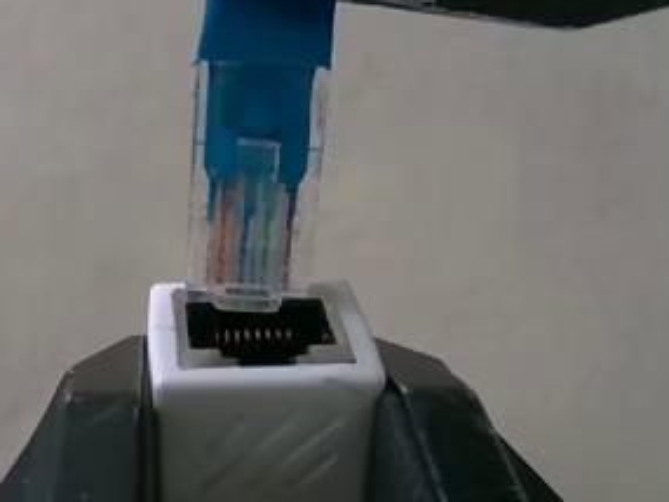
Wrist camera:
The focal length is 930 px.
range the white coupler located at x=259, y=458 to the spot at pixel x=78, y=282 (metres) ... 0.05
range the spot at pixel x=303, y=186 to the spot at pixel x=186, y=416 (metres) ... 0.02
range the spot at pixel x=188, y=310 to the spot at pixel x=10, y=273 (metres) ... 0.05
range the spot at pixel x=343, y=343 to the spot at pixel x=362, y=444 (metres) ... 0.01
